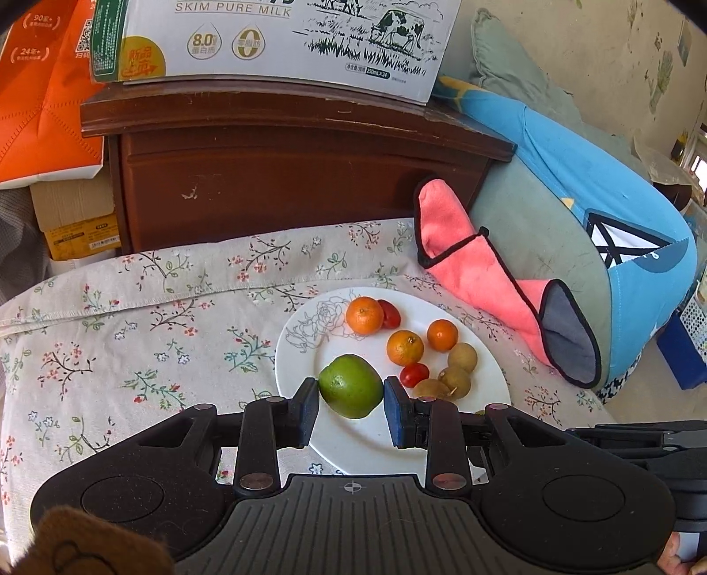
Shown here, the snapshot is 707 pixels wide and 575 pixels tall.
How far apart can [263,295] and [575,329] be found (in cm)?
35.8

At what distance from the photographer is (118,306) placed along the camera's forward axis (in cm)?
23.4

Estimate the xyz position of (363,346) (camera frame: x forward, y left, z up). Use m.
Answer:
(0.282, -0.007, -0.035)

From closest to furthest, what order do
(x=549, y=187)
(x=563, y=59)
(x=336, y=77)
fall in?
(x=336, y=77) → (x=549, y=187) → (x=563, y=59)

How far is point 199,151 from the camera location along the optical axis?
0.765 ft

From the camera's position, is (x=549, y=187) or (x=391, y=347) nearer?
(x=391, y=347)

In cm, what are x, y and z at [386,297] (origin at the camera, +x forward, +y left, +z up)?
(32.6, -3.2, 0.8)

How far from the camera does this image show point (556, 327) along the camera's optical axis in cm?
35.2

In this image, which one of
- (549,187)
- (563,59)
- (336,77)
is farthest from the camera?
(563,59)

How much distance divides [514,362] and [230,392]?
0.287 m

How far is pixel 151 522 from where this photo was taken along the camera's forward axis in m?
0.042

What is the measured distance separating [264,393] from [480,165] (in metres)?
0.385

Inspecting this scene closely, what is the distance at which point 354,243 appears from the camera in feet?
1.128

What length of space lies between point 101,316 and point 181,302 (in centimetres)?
8.0

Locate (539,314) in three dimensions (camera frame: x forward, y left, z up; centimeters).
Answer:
(36.1, -22.8, -1.1)

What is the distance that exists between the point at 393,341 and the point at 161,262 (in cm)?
21.2

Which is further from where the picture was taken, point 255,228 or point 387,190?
point 387,190

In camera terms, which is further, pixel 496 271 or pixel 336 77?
pixel 496 271

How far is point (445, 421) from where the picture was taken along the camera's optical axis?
89mm

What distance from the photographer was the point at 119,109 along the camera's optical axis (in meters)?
0.162

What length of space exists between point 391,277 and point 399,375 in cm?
14.6

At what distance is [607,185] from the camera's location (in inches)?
10.96

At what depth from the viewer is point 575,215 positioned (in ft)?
1.053
